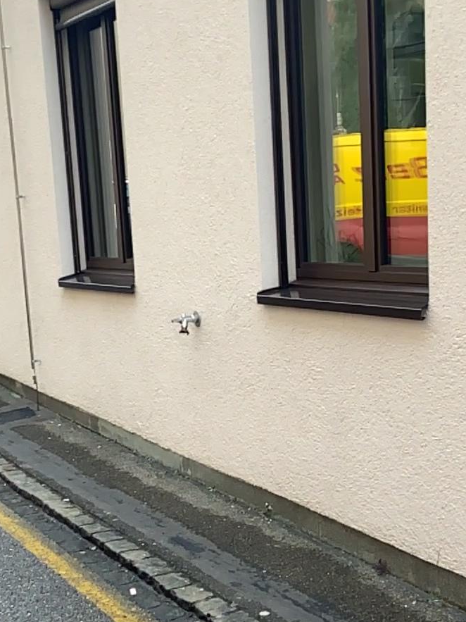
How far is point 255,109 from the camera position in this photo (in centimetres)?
479

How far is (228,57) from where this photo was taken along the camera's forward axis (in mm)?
4833

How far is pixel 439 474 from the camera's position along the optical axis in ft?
12.9

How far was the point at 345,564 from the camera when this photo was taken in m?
4.41

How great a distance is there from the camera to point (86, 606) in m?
4.16

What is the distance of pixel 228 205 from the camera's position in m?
4.98

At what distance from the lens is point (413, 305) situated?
4092mm

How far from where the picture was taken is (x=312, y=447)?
466cm
